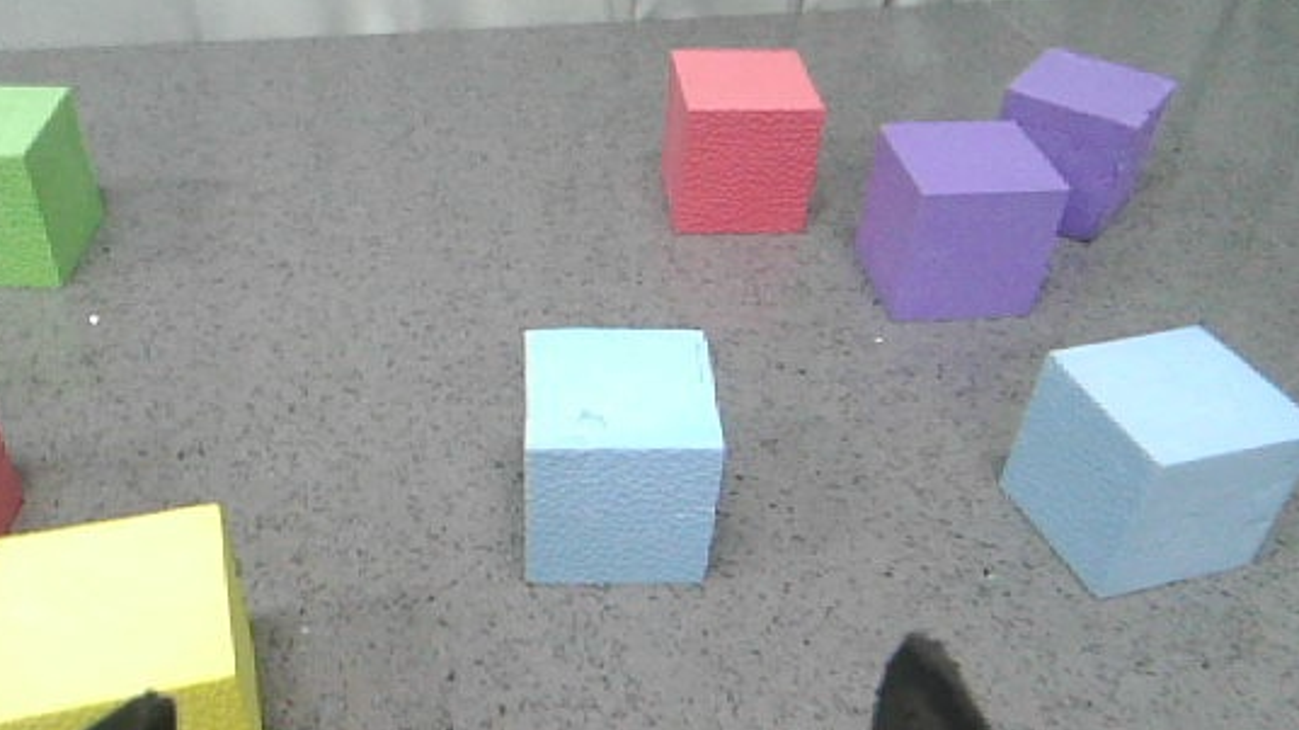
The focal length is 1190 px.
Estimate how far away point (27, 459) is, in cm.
42.8
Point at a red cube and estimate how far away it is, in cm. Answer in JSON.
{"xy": [745, 110], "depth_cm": 51.2}
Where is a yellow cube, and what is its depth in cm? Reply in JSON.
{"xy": [110, 612], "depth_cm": 29.7}
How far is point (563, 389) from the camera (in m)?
0.37
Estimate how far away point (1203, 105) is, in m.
0.66
